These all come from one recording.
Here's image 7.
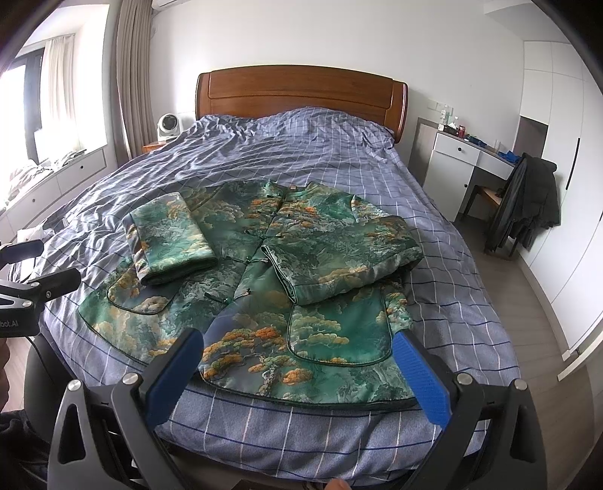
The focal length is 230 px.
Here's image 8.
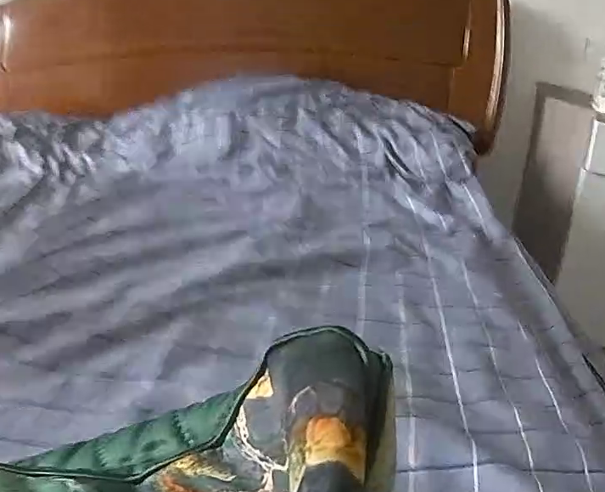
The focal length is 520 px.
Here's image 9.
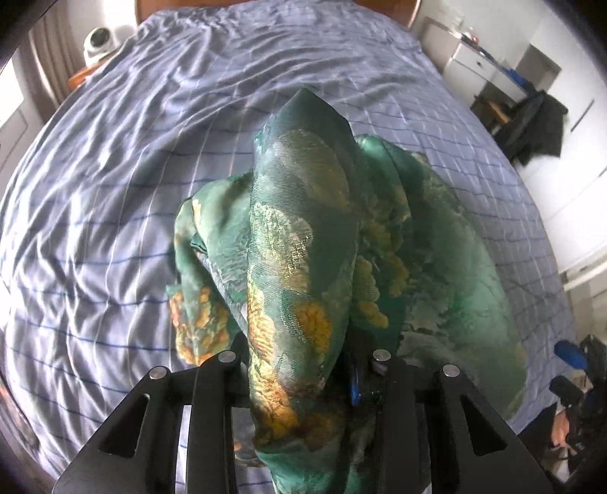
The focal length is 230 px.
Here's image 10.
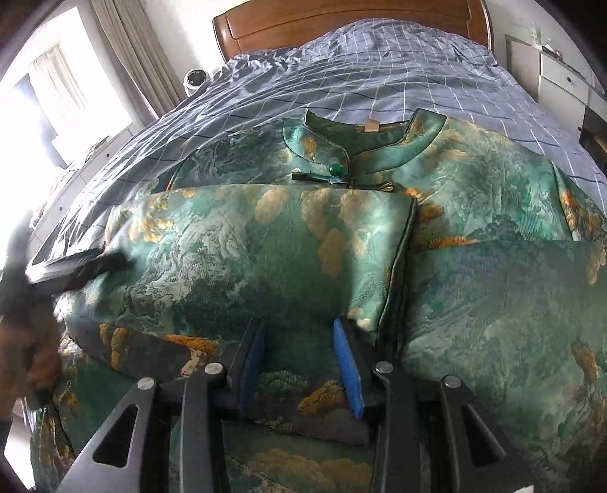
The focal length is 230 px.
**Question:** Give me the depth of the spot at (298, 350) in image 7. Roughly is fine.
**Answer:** about 0.27 m

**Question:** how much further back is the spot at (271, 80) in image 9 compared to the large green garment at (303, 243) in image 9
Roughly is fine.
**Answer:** about 0.33 m

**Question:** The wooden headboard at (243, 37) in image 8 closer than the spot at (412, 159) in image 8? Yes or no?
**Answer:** no

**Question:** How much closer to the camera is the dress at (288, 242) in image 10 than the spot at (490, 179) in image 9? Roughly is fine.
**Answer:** 0.26 m

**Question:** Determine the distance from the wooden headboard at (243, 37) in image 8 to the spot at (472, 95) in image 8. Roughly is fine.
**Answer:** about 0.73 m

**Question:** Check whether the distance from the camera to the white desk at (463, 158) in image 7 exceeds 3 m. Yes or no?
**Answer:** no

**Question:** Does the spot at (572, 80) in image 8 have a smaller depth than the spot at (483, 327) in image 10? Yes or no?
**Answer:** no

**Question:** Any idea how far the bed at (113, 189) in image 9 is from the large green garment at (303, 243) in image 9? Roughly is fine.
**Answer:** about 0.29 m

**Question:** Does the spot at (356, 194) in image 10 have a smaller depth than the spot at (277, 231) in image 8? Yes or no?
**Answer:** yes

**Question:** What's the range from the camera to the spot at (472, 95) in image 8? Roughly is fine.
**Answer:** about 1.58 m

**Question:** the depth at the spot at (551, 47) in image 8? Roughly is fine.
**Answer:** about 1.62 m

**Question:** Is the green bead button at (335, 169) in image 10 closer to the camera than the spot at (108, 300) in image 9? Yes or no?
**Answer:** yes

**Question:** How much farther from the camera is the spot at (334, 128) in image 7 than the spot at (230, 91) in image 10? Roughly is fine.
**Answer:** 0.72 m

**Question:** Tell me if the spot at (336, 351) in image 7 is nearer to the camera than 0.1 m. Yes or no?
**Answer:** no

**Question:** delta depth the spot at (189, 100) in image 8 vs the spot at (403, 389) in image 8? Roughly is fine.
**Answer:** about 0.95 m

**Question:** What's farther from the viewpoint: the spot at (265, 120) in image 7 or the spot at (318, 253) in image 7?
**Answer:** the spot at (265, 120) in image 7

